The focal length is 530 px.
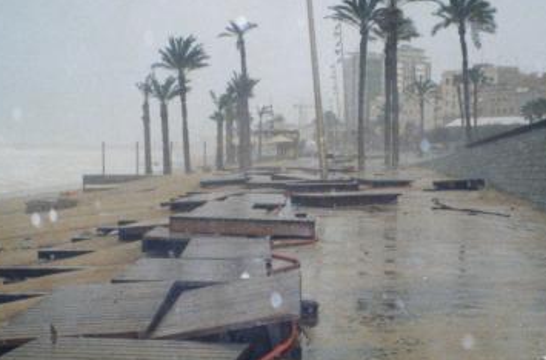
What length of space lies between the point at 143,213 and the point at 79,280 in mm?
10318

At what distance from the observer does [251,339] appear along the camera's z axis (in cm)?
514

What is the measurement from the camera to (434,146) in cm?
7933

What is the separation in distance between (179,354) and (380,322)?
8.13 feet

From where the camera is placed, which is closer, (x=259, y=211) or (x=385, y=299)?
(x=385, y=299)

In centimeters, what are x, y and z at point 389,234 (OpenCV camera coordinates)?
(270, 127, 1195)

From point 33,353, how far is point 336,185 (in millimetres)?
16334

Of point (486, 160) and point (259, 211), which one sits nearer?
point (259, 211)

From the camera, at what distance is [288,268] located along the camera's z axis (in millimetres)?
8610

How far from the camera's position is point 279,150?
76078 millimetres

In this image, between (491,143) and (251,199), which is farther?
(491,143)

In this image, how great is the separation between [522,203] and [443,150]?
181ft

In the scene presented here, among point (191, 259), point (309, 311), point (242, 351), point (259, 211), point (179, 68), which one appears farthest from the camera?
point (179, 68)

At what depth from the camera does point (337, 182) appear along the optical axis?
67.3 feet

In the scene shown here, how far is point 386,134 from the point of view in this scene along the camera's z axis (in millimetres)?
46856

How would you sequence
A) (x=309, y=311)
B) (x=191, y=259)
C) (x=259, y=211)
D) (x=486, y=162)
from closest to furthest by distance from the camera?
(x=309, y=311) → (x=191, y=259) → (x=259, y=211) → (x=486, y=162)

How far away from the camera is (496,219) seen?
46.5 feet

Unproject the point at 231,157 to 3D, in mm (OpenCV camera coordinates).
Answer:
(-6206, -3228, 80153)

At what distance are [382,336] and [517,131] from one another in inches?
713

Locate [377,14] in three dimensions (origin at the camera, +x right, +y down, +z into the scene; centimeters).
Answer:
(829, -1293, 4200)

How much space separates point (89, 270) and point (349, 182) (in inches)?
520

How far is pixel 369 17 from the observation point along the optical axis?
4251cm

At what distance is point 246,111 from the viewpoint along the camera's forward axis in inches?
2340
